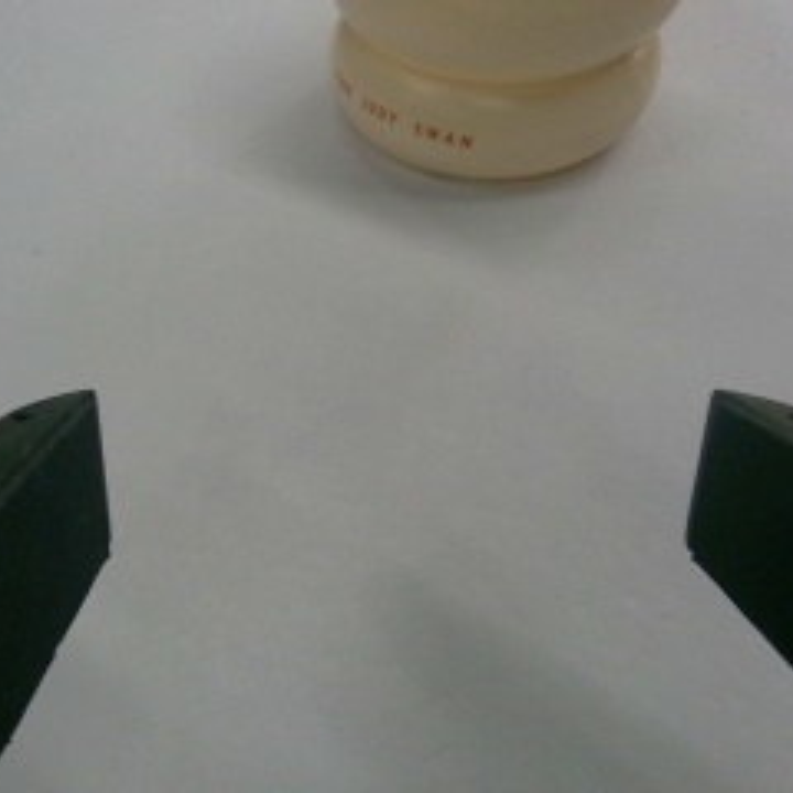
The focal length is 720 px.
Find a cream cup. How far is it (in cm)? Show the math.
Position in the image: (497, 94)
Opposite edges: (341, 90), (649, 90)
Apparent size = 649 - 341 = 308 px
True size ~ 9.0 cm
Distance from the camera = focal length * true size / apparent size = 720 * 9.0 / 308 = 21.0 cm
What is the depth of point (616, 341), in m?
0.186
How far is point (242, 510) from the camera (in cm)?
16.6
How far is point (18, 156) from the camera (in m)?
0.247
